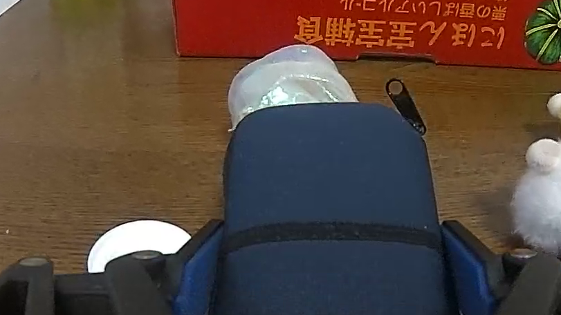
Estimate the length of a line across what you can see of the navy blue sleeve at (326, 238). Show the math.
Actual size ≈ 6.0 cm
Edges: (218, 241), (442, 236)
Size in the image = √((442 - 218)² + (241 - 236)²) = 224 px
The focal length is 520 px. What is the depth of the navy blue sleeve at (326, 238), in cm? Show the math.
Depth = focal length × actual size / size in the image = 520 × 6.0 / 224 = 13.9 cm
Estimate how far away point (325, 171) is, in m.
0.151
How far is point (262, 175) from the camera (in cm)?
15.0
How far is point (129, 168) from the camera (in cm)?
25.0
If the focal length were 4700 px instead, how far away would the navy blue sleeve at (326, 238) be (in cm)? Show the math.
Depth = focal length × actual size / size in the image = 4700 × 6.0 / 224 = 125.9 cm
